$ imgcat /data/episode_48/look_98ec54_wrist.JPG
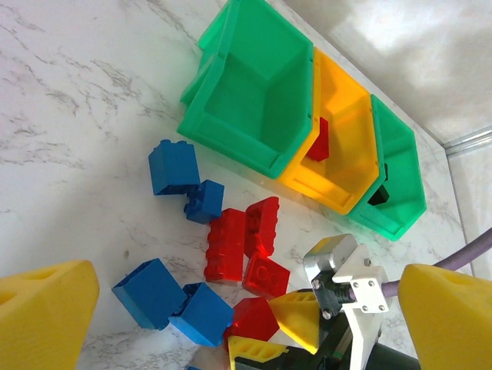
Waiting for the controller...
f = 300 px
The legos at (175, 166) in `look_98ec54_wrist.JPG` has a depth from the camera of 25.8 cm.
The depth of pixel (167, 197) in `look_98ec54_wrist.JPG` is 27.8 cm.
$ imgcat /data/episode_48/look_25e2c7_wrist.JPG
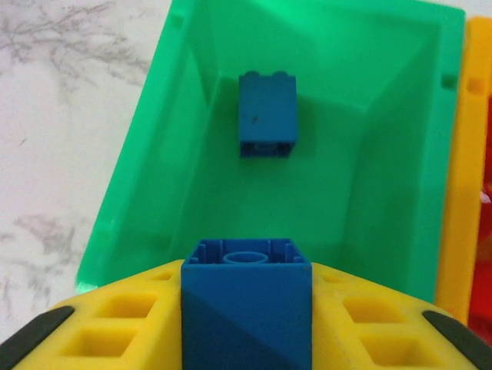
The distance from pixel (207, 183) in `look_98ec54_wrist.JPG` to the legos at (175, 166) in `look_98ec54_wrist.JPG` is 3.2 cm.
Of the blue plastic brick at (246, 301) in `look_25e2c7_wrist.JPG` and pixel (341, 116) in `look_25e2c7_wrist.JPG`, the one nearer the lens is the blue plastic brick at (246, 301) in `look_25e2c7_wrist.JPG`.
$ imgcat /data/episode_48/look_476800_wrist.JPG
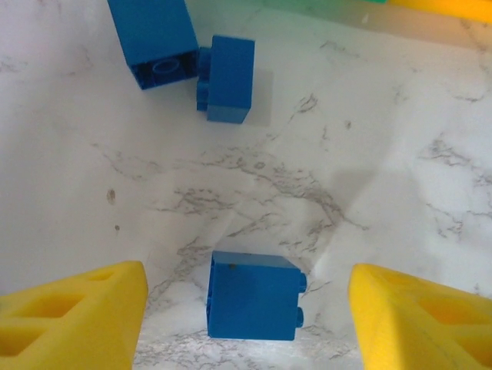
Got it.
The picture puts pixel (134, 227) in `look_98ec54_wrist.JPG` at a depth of 25.1 cm.
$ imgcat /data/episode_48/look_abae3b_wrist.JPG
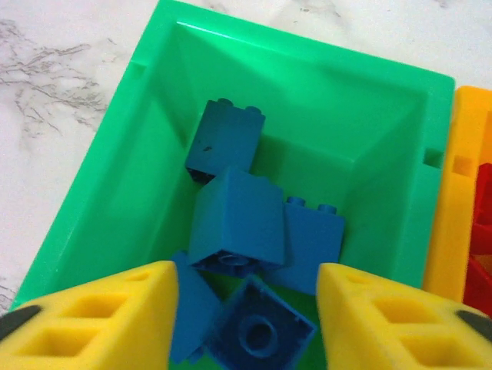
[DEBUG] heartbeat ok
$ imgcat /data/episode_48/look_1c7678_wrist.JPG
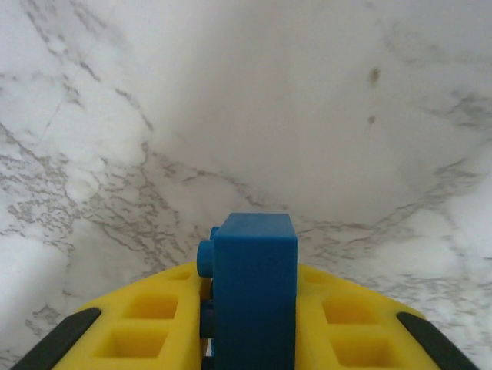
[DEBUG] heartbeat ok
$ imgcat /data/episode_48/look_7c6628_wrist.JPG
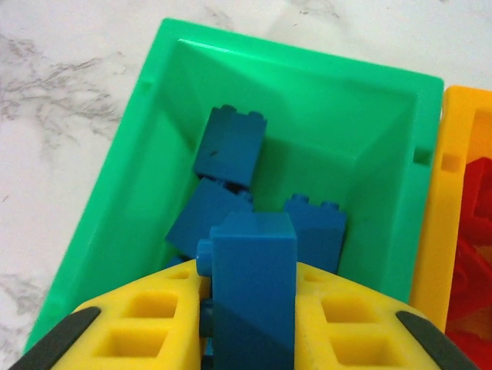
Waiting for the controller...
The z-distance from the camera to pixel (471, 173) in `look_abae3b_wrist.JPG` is 10.2 cm.
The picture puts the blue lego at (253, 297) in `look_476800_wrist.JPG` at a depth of 13.0 cm.
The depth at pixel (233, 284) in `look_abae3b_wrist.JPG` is 16.1 cm.
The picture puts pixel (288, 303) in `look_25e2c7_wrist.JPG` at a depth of 7.2 cm.
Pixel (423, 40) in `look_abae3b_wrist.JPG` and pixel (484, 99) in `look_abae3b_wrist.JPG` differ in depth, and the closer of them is pixel (484, 99) in `look_abae3b_wrist.JPG`.
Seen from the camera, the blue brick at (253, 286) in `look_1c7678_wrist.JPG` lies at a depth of 7.0 cm.
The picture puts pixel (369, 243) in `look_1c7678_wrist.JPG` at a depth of 11.7 cm.
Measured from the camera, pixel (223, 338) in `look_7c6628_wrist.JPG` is 7.1 cm away.
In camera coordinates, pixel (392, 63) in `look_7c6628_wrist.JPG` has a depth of 20.7 cm.
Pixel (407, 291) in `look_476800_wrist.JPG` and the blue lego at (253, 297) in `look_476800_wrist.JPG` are 7.1 cm apart.
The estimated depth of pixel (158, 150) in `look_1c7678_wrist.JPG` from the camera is 11.1 cm.
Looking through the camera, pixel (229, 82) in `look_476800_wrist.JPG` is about 13.2 cm away.
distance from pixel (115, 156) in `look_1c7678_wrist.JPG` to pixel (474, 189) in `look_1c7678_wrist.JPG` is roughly 14.0 cm
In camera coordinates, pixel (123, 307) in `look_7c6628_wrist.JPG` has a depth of 6.6 cm.
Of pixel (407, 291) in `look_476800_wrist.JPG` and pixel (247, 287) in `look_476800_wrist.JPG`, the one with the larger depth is pixel (247, 287) in `look_476800_wrist.JPG`.
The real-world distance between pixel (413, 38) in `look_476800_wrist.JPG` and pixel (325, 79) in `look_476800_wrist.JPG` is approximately 6.4 cm.
